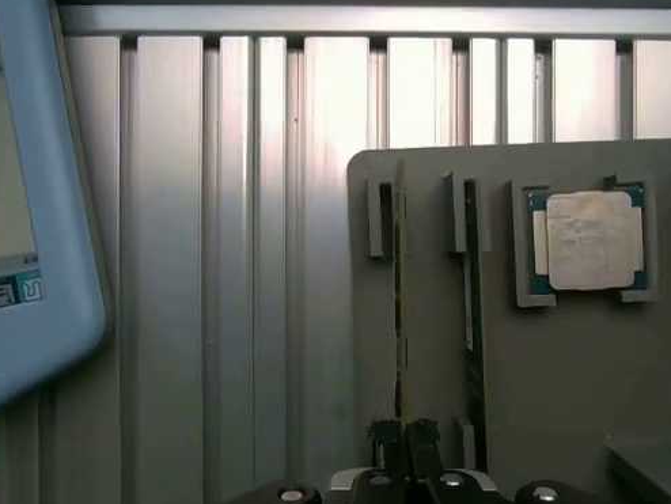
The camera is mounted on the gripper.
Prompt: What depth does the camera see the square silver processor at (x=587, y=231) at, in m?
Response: 0.234 meters

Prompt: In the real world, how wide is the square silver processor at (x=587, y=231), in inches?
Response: 1.9 inches

